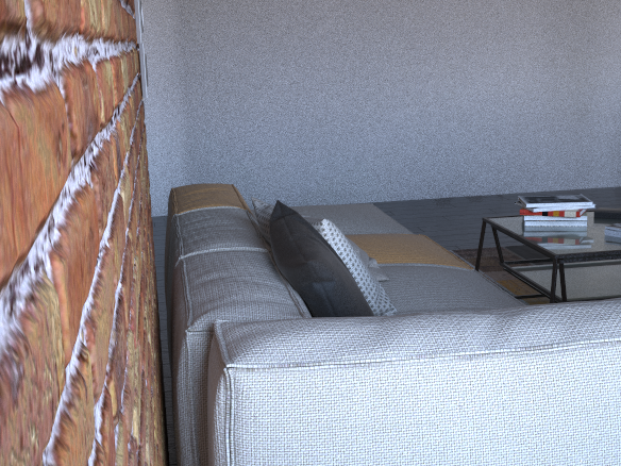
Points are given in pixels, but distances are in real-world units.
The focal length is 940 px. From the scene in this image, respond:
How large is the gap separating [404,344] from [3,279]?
1503 mm

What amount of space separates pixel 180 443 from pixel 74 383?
5.37 feet

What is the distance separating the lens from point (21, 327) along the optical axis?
0.28 metres

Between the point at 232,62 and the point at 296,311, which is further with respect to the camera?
the point at 232,62

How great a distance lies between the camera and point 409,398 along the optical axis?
1.68 meters

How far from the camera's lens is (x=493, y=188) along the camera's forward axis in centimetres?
712

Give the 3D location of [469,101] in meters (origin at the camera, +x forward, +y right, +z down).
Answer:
(6.96, 1.16, -0.96)

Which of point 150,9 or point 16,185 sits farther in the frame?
point 150,9

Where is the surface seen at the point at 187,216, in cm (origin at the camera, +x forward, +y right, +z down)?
(314, -41, -6)

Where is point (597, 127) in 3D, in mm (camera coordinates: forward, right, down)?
(7158, 2139, -790)

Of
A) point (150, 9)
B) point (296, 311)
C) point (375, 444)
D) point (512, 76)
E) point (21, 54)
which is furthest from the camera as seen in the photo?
point (512, 76)

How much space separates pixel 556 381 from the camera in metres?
1.72

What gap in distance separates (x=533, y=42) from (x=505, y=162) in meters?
0.89

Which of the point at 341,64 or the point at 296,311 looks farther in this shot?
the point at 341,64

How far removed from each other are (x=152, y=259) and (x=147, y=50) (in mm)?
4454

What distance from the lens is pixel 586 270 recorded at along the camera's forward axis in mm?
4006

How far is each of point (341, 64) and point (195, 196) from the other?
348 cm

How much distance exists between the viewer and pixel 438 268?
3.29 metres

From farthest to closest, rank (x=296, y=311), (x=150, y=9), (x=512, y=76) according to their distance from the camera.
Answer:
(x=512, y=76) → (x=150, y=9) → (x=296, y=311)

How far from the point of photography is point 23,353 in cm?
26

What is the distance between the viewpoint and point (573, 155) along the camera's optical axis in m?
7.17

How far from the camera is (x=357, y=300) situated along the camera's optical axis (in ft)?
7.51

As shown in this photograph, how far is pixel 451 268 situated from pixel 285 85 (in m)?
3.63
